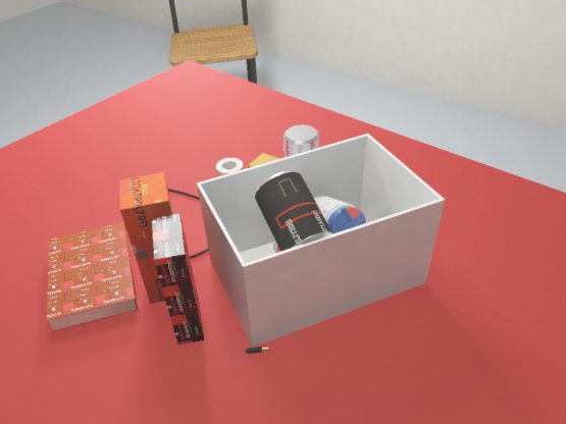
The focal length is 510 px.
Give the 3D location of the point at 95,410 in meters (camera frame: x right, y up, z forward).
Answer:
(-0.257, -0.273, 0.662)

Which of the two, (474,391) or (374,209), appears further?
(374,209)

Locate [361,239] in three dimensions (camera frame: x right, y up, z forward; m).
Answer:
(0.106, -0.038, 0.697)

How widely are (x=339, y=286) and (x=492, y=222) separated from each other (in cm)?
36.4

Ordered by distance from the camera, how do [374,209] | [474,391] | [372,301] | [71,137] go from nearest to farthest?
[474,391]
[372,301]
[374,209]
[71,137]

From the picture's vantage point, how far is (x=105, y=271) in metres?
0.830

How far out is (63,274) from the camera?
0.827 meters

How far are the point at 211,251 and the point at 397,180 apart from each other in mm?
318

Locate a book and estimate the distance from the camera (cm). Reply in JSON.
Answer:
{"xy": [90, 276], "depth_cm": 82.2}

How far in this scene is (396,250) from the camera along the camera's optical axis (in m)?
0.745

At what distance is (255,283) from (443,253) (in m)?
0.380

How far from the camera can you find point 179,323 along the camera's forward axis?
71.4 centimetres

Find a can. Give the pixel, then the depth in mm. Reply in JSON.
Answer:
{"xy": [291, 210], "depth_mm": 676}

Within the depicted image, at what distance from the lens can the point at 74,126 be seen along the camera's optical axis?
1279 mm

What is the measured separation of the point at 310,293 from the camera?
72.0 centimetres

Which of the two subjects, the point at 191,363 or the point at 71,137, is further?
the point at 71,137

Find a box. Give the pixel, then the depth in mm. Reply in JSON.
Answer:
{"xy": [176, 278], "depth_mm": 658}

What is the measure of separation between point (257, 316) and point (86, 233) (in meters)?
0.401

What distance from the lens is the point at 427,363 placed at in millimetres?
713

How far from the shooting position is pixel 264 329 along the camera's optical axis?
2.382ft
